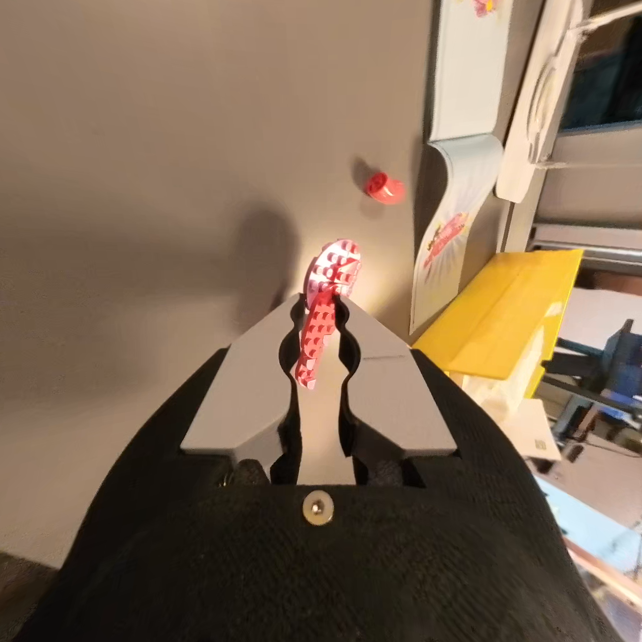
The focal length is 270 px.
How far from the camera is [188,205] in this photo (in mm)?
113

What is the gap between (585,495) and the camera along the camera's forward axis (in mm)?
4220

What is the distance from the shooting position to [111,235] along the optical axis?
0.099 meters

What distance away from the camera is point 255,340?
100 mm

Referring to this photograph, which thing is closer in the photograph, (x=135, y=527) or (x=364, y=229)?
(x=135, y=527)

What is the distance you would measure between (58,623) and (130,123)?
0.420 ft

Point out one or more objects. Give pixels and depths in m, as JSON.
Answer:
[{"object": "beige table", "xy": [146, 146], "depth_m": 0.097}]

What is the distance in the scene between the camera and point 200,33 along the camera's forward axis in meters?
0.098

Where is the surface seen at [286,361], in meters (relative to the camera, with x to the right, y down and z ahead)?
(-0.013, 0.015, 0.099)

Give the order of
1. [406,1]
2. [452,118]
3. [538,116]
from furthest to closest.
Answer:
[538,116] > [452,118] > [406,1]

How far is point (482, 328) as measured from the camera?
308 mm

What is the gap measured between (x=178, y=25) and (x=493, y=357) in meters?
0.314

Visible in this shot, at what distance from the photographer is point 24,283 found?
0.087m

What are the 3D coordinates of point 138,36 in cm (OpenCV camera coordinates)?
(-5.9, -9.2, 8.7)

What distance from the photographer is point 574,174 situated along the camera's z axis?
3001 millimetres

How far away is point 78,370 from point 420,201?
0.254 meters

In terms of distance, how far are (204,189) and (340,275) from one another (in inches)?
2.94

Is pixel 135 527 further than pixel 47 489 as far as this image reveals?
No
